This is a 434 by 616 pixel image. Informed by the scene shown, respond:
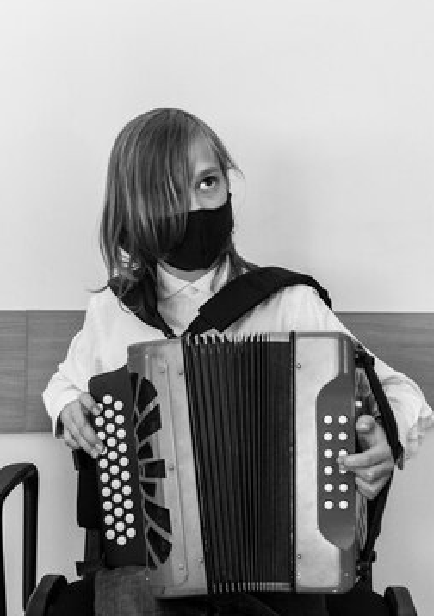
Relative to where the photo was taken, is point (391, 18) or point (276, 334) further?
point (391, 18)

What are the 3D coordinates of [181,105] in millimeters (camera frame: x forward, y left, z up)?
(2126, 67, 386)

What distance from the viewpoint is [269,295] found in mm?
1768

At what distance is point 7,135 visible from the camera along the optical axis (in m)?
2.05

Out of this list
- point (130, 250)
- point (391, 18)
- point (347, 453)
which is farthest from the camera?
point (391, 18)

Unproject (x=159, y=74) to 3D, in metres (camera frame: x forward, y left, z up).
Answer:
(2.11, 0.11, 0.44)

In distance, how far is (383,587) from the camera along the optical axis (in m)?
2.20

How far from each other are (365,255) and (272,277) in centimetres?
49

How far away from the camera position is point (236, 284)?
1.77 m

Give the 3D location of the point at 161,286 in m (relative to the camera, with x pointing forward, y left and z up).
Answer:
(1.86, 0.09, 0.04)

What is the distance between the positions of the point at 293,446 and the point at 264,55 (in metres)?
0.93

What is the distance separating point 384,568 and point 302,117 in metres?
0.91

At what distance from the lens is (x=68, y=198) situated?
2077mm

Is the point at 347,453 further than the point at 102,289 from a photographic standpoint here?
No

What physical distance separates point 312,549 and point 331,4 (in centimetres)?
115

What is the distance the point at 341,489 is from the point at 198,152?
0.62m

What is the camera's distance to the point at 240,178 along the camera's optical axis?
2.15m

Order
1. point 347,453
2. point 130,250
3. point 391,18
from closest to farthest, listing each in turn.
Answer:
point 347,453, point 130,250, point 391,18

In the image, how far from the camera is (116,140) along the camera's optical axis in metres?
1.91

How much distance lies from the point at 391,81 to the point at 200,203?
636 mm

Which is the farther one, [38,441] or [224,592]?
[38,441]

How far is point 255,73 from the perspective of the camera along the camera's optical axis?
2152mm

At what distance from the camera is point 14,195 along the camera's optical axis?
6.75 feet
